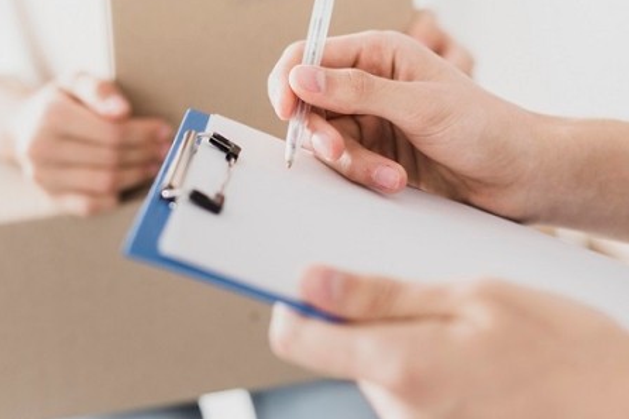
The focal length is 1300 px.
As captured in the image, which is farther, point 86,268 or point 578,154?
point 86,268

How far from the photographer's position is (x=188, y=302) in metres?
1.01

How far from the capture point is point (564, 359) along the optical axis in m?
0.50

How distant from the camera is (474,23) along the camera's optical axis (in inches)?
58.5

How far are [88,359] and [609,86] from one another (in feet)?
1.93

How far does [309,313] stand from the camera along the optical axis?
1.62 feet

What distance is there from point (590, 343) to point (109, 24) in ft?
1.72

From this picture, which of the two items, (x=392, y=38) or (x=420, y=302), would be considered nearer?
(x=420, y=302)

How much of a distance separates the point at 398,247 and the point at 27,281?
1.46 feet

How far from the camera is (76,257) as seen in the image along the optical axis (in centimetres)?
97

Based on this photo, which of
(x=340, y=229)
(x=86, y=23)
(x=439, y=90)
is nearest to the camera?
(x=340, y=229)

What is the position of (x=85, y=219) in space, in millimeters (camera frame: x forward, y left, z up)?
(968, 170, -7)

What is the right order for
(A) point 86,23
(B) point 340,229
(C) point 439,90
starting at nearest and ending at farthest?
(B) point 340,229 < (C) point 439,90 < (A) point 86,23

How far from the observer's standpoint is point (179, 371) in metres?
1.03

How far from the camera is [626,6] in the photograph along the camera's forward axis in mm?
1223

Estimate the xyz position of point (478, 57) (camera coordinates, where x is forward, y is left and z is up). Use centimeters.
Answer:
(149, -19, 18)

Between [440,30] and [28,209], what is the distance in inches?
14.4

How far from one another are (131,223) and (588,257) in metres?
0.40

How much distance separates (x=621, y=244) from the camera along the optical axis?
4.11ft

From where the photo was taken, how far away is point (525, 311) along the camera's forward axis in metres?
0.50

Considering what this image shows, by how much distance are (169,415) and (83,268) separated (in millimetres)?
162

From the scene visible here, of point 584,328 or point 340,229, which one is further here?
point 340,229

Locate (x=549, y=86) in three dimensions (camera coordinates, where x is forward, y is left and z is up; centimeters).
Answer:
(137, -25, 13)
